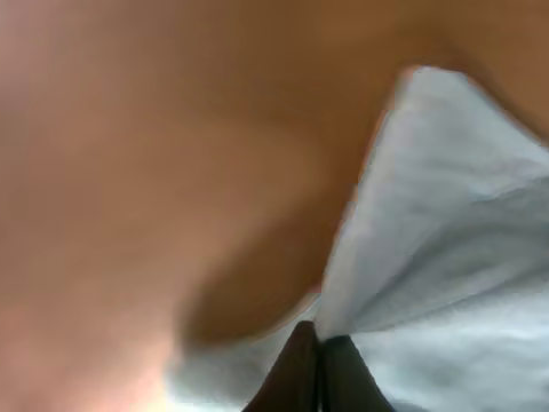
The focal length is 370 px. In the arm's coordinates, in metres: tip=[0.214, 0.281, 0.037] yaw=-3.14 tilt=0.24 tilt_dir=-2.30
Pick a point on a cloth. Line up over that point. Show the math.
Cloth: at (506, 291)
Going straight down, the gripper lands at: (298, 268)
Offset right in the image ≈ 0.086 m
Offset up in the image ≈ -0.014 m
Image right, in the arm's axes = (cos(yaw), sin(yaw)) = (cos(-3.14), sin(-3.14)) = (-1.000, -0.002)
Image up, in the arm's axes = (-sin(yaw), cos(yaw)) = (0.002, -1.000)
Move = offset right * image right + offset up * image up = 0.086 * (-1.000, -0.002) + (-0.014) * (0.002, -1.000) = (-0.086, 0.014) m
Target = tip + move = (0.214, 0.281) + (-0.086, 0.014) = (0.128, 0.295) m
Length of the move = sqrt((-0.086)^2 + 0.014^2) = 0.087 m
Lined up before moving (within 0.02 m)? 0.087 >= 0.02, so no
